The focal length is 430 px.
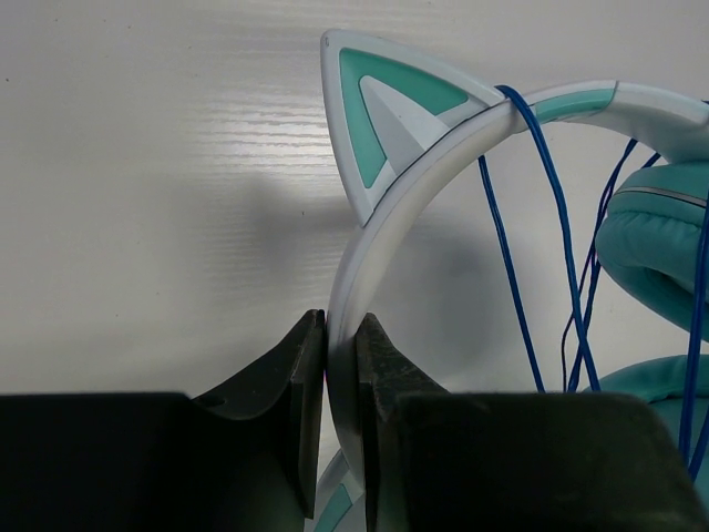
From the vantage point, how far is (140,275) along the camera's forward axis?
18.8 cm

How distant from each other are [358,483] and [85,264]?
0.142 meters

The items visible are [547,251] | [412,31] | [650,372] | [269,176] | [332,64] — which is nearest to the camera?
[332,64]

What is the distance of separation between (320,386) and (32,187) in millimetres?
145

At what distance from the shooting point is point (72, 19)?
174mm

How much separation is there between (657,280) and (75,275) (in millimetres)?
221

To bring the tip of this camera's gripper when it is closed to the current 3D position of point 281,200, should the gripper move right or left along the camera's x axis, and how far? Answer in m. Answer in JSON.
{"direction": "left", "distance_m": 0.030}

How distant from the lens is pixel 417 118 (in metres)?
0.113

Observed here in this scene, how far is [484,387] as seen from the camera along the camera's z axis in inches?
9.98

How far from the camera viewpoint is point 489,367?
25.4 cm

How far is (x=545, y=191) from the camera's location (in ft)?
0.853

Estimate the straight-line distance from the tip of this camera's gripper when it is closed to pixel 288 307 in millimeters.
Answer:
68

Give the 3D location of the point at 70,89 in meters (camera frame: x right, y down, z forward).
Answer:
(-0.117, -0.075, 0.175)

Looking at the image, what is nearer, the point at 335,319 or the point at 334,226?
the point at 335,319

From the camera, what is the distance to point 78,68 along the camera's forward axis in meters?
0.175

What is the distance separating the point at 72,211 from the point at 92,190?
12 mm

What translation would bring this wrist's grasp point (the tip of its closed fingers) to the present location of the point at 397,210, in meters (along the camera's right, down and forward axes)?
(0.016, -0.033, -0.035)

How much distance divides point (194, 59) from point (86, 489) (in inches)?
7.93

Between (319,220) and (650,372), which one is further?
(319,220)

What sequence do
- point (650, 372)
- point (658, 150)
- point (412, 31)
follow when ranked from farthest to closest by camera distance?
point (412, 31), point (650, 372), point (658, 150)

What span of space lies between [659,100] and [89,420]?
14.0cm

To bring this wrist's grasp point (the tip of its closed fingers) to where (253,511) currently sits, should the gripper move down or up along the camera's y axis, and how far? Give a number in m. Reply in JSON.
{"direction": "down", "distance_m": 0.018}

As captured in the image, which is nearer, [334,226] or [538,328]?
[334,226]

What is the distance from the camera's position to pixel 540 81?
0.254 m

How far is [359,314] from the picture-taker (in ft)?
0.400

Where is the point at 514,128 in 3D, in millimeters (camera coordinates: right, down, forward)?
(41, -37, 112)

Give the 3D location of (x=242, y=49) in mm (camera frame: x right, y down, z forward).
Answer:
(-53, -102, 197)
